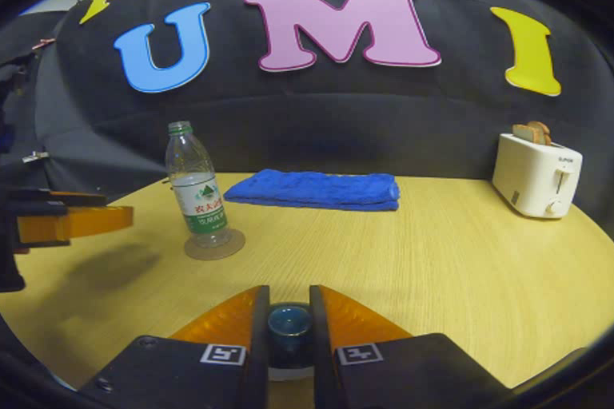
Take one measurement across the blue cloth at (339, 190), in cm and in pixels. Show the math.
Actual span ≈ 36.1 cm
Opposite edges: (231, 187), (398, 193)
Span in the image = √((398 − 231)² + (193 − 187)²) = 167 px
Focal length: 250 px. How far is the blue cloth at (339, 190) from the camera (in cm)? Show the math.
Distance = focal length × actual span / span in the image = 250 × 36.1 / 167 = 54.0 cm
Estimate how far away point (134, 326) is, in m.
0.221
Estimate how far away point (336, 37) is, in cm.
43.4
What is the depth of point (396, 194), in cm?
47.6
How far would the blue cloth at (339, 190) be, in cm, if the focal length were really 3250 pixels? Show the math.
Distance = focal length × actual span / span in the image = 3250 × 36.1 / 167 = 702.5 cm
